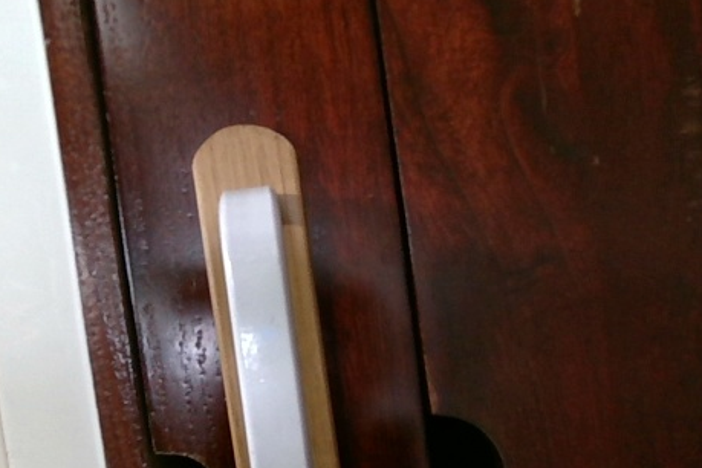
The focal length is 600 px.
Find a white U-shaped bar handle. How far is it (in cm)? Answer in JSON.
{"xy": [250, 225], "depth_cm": 13.9}
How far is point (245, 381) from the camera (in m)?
0.139
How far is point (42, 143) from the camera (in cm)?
16.8
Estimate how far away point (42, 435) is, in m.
0.173
